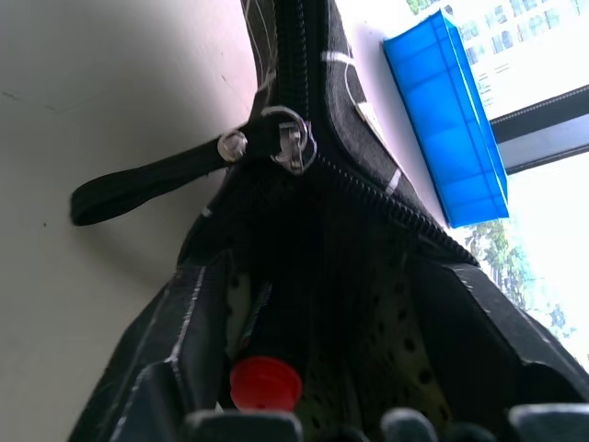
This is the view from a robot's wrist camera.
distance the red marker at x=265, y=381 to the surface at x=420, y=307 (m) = 0.042
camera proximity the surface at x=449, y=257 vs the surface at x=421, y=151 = surface at x=449, y=257
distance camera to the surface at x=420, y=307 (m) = 0.086
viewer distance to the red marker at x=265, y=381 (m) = 0.088
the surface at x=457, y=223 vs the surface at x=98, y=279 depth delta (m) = 0.425
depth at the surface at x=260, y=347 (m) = 0.092
